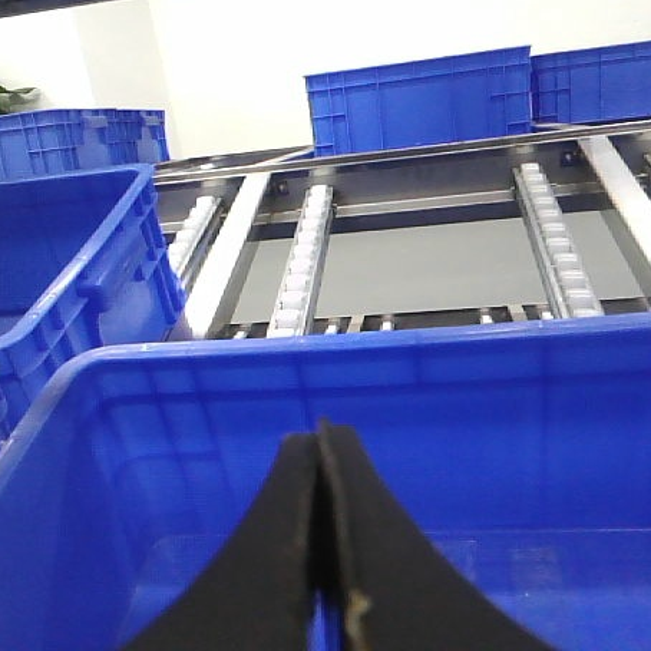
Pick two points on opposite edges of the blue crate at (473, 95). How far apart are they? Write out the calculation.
Physical size: about 42.2 cm
Edge pixels: (311, 117), (528, 89)
Size in the image = sqrt((528 - 311)^2 + (117 - 89)^2) = 219 px
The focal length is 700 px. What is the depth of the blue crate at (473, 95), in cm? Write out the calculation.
Distance = focal length * physical size / size in the image = 700 * 42.2 / 219 = 134.9 cm
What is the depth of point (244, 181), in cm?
107.8
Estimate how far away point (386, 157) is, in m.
1.06
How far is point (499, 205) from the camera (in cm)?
104.0
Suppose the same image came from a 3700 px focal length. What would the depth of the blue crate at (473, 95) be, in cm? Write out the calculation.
Distance = focal length * physical size / size in the image = 3700 * 42.2 / 219 = 713.0 cm
